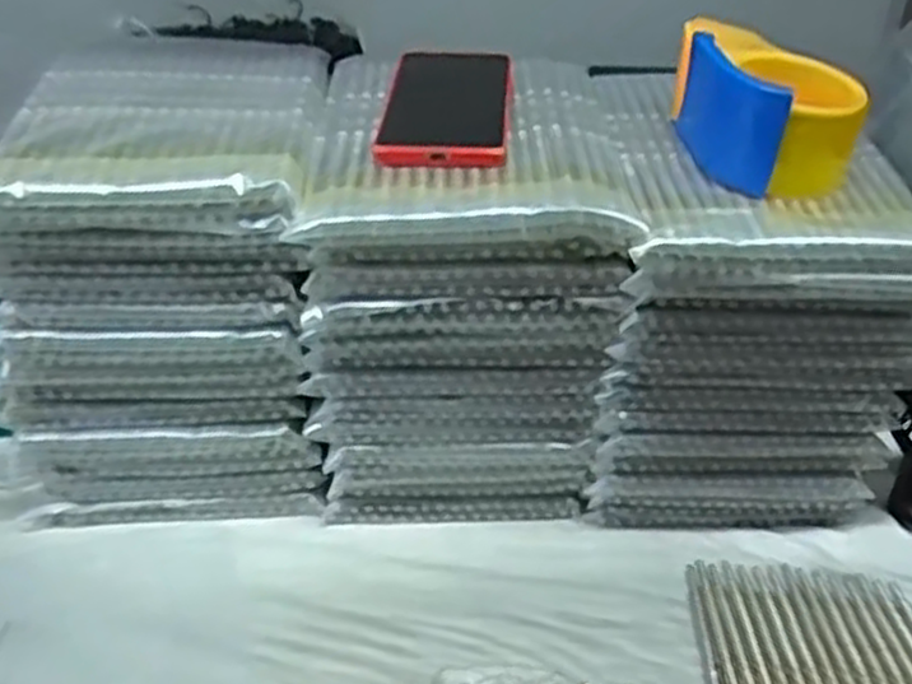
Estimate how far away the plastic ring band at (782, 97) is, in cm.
57.4
